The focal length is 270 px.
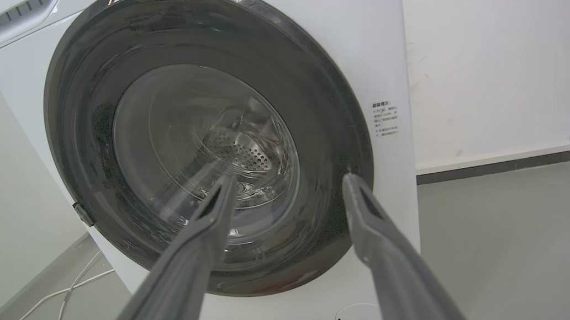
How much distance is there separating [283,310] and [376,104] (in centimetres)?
45.0

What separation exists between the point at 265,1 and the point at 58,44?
0.947ft

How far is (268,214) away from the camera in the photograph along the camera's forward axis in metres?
0.465

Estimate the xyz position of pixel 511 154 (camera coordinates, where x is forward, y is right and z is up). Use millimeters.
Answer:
(922, 781, 21)

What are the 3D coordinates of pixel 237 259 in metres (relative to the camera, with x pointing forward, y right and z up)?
(0.469, -0.084, -0.173)

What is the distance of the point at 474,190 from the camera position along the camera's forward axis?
90.9 centimetres

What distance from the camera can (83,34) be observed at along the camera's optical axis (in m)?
0.345

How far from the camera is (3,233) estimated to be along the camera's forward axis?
3.207ft

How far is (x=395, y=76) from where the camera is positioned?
329mm

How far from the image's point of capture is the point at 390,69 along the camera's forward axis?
1.073 ft

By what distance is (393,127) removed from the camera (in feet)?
1.162

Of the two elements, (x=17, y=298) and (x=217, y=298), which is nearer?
(x=217, y=298)

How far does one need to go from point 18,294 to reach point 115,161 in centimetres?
110.4

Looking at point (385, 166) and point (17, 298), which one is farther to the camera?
point (17, 298)

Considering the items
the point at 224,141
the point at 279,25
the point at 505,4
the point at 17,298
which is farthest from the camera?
the point at 17,298

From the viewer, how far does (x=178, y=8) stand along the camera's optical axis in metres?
0.313

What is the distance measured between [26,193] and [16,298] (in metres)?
0.427

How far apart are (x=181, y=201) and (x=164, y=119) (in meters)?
0.154

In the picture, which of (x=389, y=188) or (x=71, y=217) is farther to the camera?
(x=71, y=217)

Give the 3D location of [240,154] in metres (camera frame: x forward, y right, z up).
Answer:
(0.465, -0.076, 0.010)

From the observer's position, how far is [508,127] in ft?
2.909

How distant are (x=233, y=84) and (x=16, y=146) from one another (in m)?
1.176

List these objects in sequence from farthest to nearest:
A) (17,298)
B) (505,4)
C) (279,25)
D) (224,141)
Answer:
(17,298)
(505,4)
(224,141)
(279,25)
